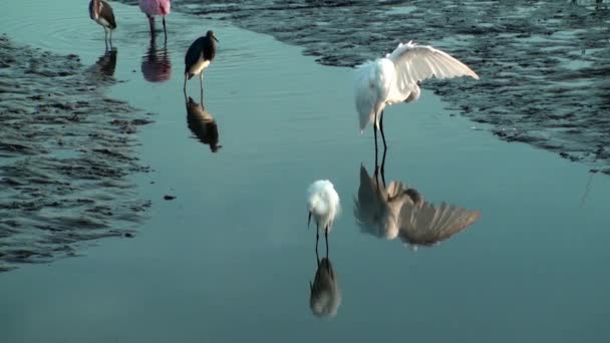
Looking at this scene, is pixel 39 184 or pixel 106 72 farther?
pixel 106 72

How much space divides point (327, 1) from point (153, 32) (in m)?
3.65

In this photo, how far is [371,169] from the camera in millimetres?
10570

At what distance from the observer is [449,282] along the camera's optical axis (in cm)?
770

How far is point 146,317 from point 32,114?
5.71 metres

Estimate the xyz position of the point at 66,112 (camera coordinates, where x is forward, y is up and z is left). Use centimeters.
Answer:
(1248, 66, 270)

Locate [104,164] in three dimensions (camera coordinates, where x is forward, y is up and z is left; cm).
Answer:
(1045, 6, 190)

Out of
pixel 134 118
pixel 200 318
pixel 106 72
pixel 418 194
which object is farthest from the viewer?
pixel 106 72

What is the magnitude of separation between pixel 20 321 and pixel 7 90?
22.4 ft

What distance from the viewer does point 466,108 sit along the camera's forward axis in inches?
488

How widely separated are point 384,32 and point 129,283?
10.0m

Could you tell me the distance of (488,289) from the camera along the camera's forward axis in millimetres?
7543

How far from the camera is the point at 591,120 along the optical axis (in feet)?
38.3

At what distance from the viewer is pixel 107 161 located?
10.6 m

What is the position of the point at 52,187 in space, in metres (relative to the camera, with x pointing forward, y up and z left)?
(9.70, -0.14, 2.22)

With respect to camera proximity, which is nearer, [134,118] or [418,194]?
[418,194]

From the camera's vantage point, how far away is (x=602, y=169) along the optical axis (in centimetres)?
1007

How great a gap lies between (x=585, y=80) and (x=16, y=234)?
7.58m

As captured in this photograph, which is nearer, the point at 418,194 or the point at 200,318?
the point at 200,318

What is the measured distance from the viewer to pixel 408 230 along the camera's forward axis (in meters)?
9.09

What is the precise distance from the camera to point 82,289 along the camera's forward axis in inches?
301

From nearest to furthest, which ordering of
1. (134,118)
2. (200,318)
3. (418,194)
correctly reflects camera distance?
1. (200,318)
2. (418,194)
3. (134,118)

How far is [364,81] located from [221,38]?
22.2ft
